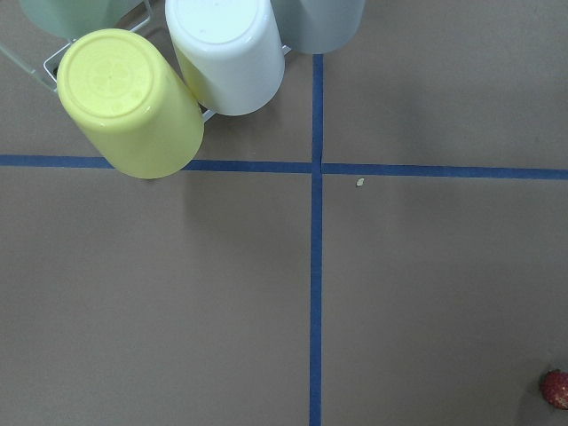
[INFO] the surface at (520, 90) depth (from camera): 38.5 cm
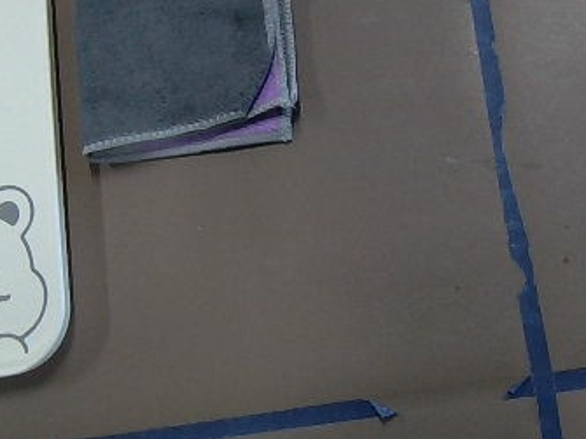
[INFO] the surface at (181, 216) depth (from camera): 45.6 cm
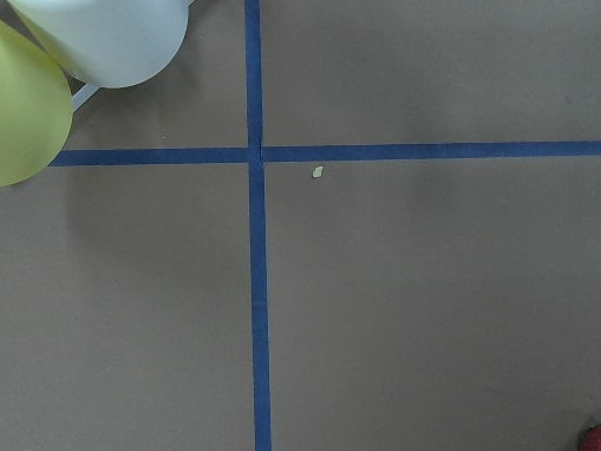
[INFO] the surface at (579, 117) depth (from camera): 36.4 cm
